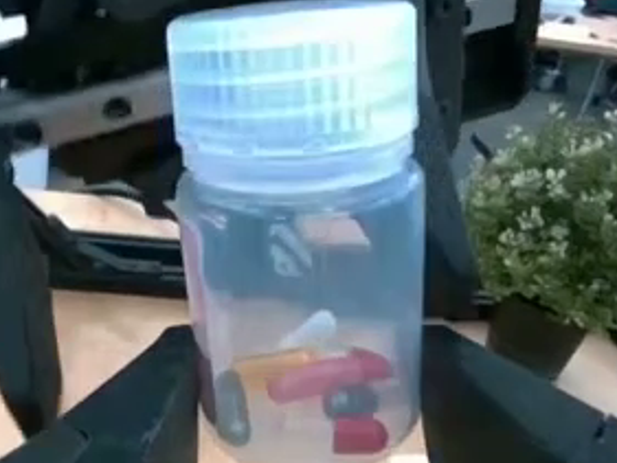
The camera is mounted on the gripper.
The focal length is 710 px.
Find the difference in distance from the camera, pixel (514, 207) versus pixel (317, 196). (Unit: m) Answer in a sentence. Taking pixel (317, 196) as the reference, pixel (514, 207) is farther away by 0.440 m.
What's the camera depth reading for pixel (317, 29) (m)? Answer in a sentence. Looking through the camera, pixel (317, 29) is about 0.076 m away.
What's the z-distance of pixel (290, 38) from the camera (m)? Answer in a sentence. The range from the camera to pixel (290, 38) is 0.075 m.
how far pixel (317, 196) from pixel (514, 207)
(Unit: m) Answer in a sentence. The direct distance between pixel (317, 196) and pixel (514, 207) works out to 0.463 m.
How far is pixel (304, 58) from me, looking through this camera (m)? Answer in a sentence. The camera's distance to pixel (304, 58) comes out to 0.076 m.
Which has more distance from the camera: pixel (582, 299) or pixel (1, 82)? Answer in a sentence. Looking at pixel (1, 82) and pixel (582, 299), the one further back is pixel (582, 299).
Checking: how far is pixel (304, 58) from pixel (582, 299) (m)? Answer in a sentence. In the real scene, pixel (304, 58) and pixel (582, 299) are separated by 0.486 m, point to point.
